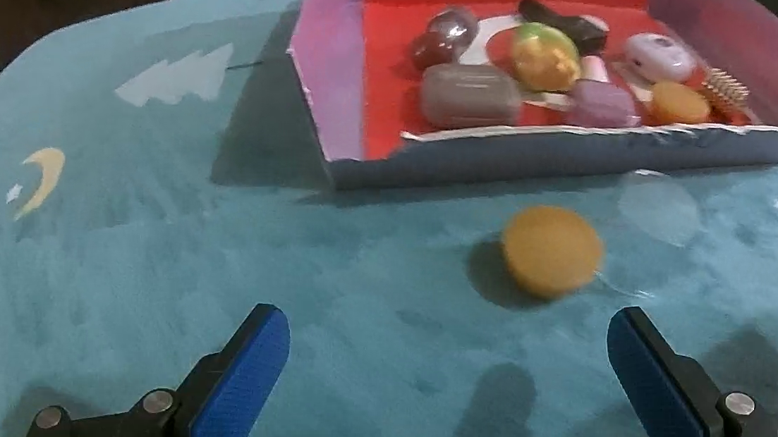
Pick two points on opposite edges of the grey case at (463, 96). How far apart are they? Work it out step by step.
Actual size ~ 5.1 cm
Edge pixels: (419, 96), (523, 96)
Size in the image = 523 - 419 = 104 px
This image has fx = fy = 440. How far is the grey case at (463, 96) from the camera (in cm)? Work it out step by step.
Distance = focal length * actual size / size in the image = 440 * 5.1 / 104 = 21.6 cm
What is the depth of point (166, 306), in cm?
14.0
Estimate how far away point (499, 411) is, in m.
0.126
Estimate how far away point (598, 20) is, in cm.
33.1
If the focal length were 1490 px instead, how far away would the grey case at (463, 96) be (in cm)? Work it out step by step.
Distance = focal length * actual size / size in the image = 1490 * 5.1 / 104 = 73.1 cm
